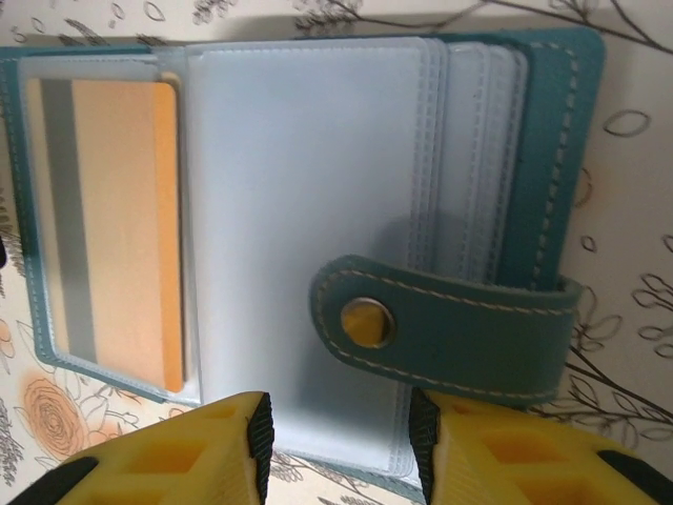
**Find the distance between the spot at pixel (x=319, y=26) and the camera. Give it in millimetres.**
The depth is 89 millimetres.

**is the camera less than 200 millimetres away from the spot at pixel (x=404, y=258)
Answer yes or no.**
Yes.

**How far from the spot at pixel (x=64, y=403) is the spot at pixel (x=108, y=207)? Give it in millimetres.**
I'd say 100 millimetres.

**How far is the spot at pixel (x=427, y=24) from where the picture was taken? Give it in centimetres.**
Roughly 8.0 centimetres.

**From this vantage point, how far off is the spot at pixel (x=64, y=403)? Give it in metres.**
Roughly 0.162 metres.

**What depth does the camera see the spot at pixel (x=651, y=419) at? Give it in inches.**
That's 3.1 inches.

